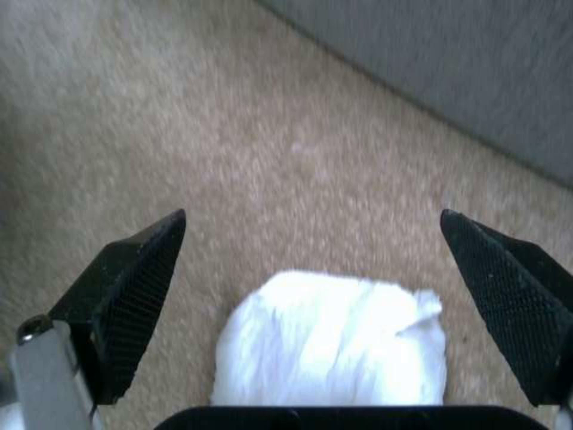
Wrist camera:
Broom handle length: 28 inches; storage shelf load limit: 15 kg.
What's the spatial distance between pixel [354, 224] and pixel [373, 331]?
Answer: Approximately 5.8 centimeters.
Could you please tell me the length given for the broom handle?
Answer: 28 inches
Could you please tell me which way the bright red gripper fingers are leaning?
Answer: The gripper fingers are black, not red.
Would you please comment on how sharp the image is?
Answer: The image is rather soft and grainy, with little fine detail.
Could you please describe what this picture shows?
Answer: A crumpled white item that looks like tissue or thin plastic lies on a speckled brown carpet between two black gripper fingers, with a plain grey surface in the upper right corner.
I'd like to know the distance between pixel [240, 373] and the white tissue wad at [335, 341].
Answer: I get 6.1 centimeters.
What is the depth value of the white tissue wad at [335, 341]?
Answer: It's about 18.5 centimeters away.
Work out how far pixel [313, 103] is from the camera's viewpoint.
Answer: Maybe 24.1 centimeters.
